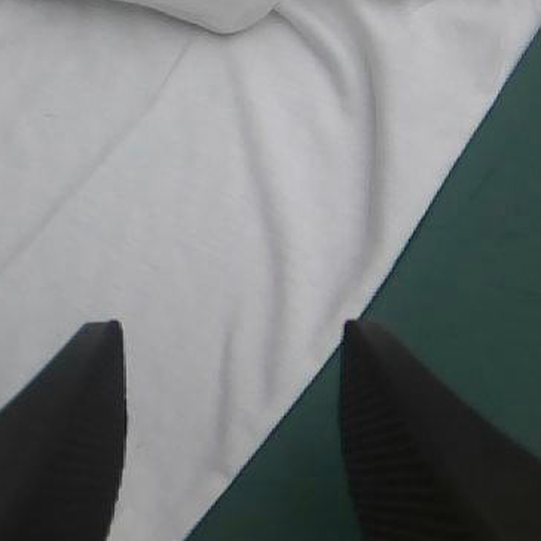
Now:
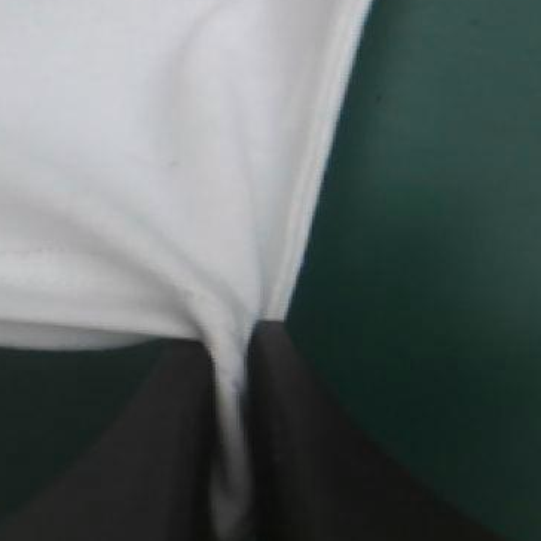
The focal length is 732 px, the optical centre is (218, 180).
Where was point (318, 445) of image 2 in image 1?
on the gripper
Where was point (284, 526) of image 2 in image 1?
on the gripper
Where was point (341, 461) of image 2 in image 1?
on the gripper
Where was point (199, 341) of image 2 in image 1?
on the gripper
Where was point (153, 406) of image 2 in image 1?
on the gripper
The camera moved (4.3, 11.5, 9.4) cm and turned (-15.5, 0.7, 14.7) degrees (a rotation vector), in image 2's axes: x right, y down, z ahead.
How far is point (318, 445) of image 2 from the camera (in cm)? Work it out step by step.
Match in image 1: it moves with the camera, so can't triangulate
Depth: about 8.1 cm
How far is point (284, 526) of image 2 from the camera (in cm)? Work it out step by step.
Match in image 1: it moves with the camera, so can't triangulate
Depth: about 7.1 cm
